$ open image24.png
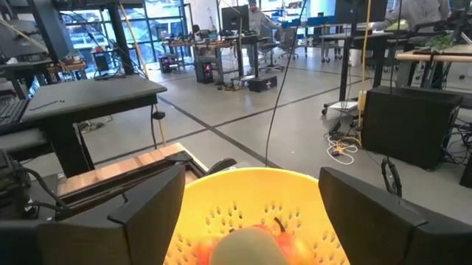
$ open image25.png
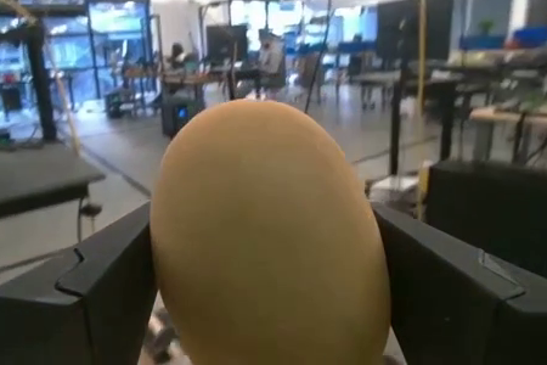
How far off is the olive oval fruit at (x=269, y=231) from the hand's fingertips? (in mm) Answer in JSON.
{"estimate_mm": 29}

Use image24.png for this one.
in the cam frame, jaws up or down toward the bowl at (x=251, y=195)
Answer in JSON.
{"estimate": "down"}

